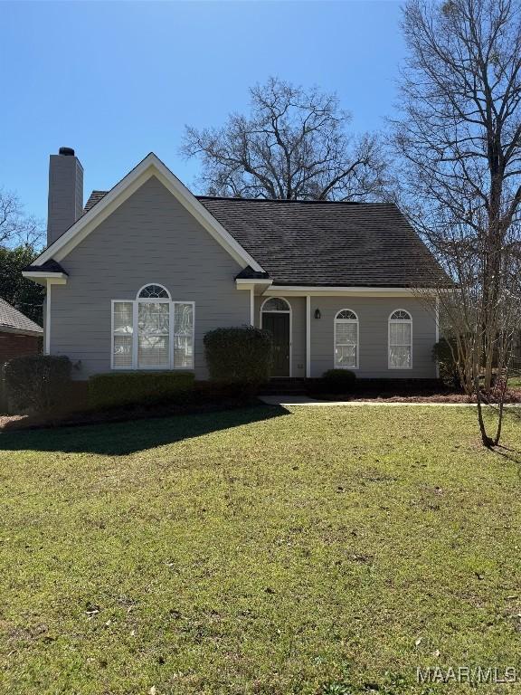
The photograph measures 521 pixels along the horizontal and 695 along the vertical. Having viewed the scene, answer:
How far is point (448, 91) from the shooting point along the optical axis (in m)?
22.9

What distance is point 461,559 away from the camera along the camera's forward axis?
445 cm

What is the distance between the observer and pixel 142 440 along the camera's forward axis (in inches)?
358

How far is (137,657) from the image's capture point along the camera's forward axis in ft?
10.4

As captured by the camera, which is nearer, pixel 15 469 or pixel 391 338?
pixel 15 469

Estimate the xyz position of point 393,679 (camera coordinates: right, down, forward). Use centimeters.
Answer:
(75, 188, 299)

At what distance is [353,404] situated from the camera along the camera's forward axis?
12.7 meters

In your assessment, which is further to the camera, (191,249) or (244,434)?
(191,249)

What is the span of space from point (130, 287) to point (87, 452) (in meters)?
5.94

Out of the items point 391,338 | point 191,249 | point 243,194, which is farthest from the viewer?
point 243,194

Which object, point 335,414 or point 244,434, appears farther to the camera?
point 335,414

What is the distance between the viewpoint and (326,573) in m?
4.20

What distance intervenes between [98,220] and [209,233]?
2790mm

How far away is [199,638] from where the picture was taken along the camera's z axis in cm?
336

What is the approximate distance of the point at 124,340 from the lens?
1346cm

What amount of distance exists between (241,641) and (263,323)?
13299mm

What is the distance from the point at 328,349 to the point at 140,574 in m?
12.7

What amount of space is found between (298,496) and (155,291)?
873cm

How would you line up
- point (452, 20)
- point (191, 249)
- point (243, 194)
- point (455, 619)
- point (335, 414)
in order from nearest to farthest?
point (455, 619) → point (335, 414) → point (191, 249) → point (452, 20) → point (243, 194)

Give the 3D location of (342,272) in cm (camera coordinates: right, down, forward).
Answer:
(255, -233, 1641)

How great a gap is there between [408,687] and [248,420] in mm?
7710

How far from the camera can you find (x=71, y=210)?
17.0 meters

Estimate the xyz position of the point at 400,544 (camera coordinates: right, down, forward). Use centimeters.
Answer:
(126, 177, 473)
